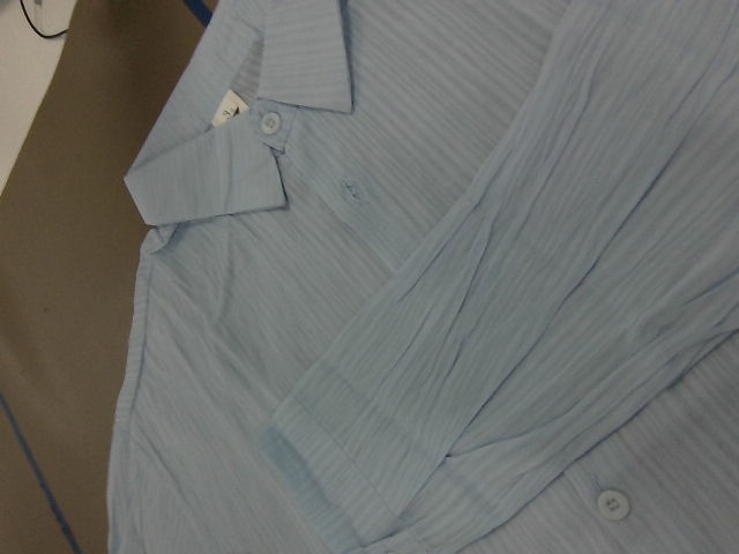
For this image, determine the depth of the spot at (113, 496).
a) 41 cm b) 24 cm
a) 41 cm
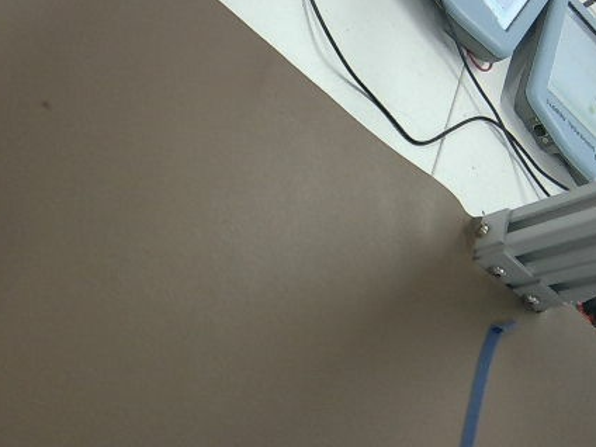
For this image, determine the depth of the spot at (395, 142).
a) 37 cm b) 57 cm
b) 57 cm
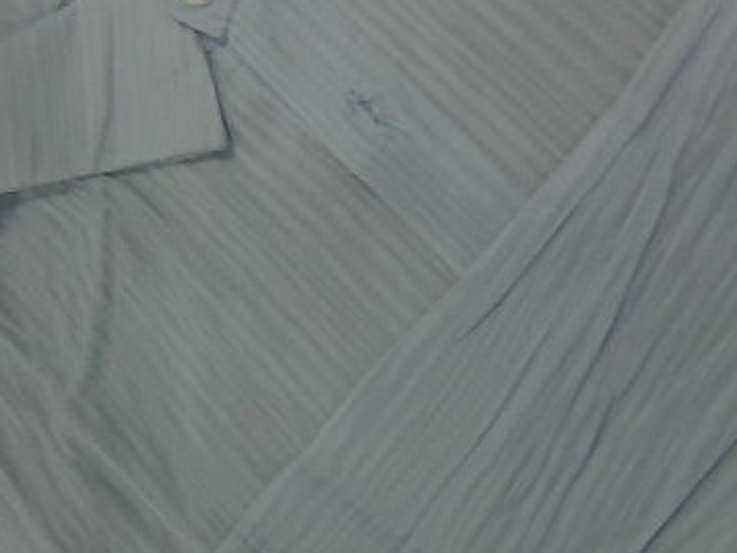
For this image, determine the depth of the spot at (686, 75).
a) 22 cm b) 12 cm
a) 22 cm
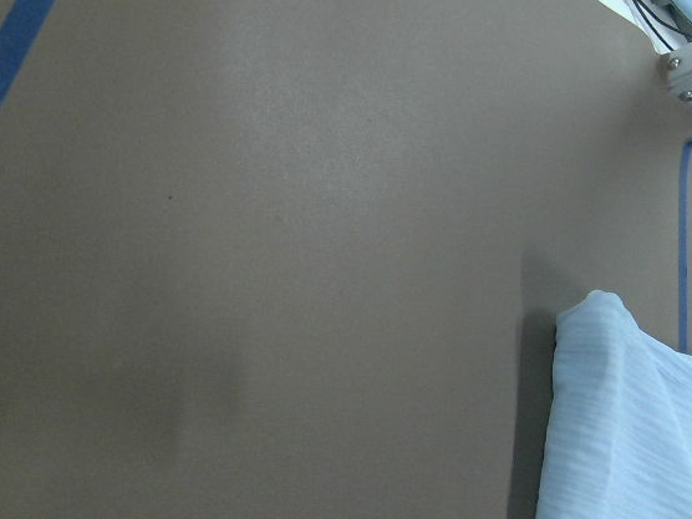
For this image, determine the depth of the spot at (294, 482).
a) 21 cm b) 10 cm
a) 21 cm
